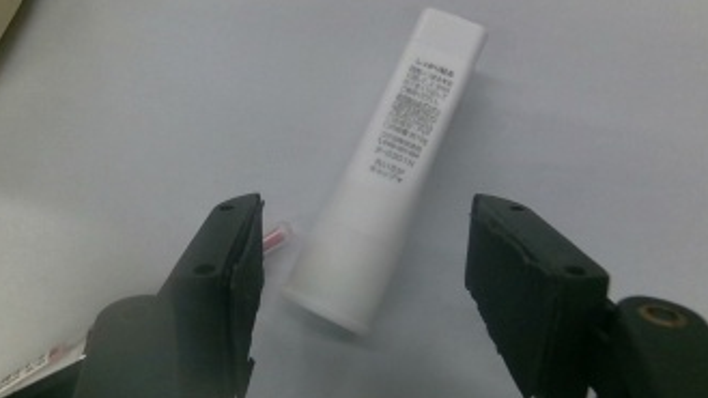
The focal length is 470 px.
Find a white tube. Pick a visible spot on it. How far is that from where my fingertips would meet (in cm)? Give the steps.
Where the fingertips would meet: at (360, 235), depth ~ 11.2 cm
White tube: at (388, 166), depth ~ 11.9 cm
Forward = object depth - fingertip depth = 11.9 - 11.2 = 0.7 cm
Right of the fingertips ~ 0.8 cm
Down from the fingertips ~ -1.7 cm
Straight-line distance = sqrt(forward**2 + right**2 + down**2) = sqrt(0.7**2 + 0.8**2 + (-1.7)**2) = 2.0 cm
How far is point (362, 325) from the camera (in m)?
0.113
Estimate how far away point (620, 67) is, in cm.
14.4
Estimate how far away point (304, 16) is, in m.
0.152
